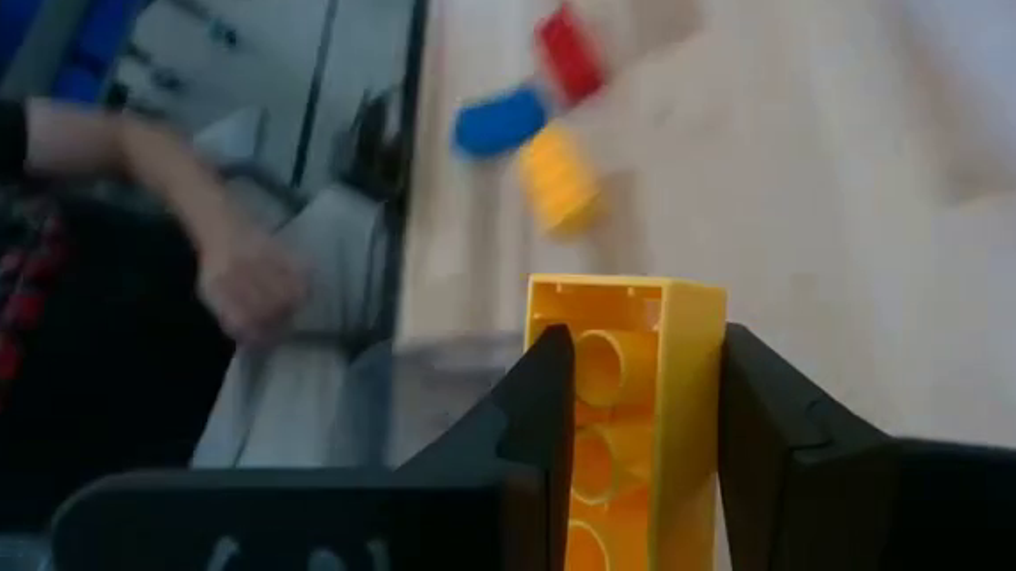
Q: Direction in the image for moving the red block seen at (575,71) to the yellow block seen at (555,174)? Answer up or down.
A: Down.
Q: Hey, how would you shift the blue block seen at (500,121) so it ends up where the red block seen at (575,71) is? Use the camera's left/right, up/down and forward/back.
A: Right: 4.8 cm; up: 2.6 cm; back: 1.8 cm.
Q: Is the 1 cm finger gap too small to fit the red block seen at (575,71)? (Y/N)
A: Y.
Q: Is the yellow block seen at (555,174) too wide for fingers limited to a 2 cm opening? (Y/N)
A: Y.
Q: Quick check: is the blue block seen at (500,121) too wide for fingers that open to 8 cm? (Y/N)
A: N.
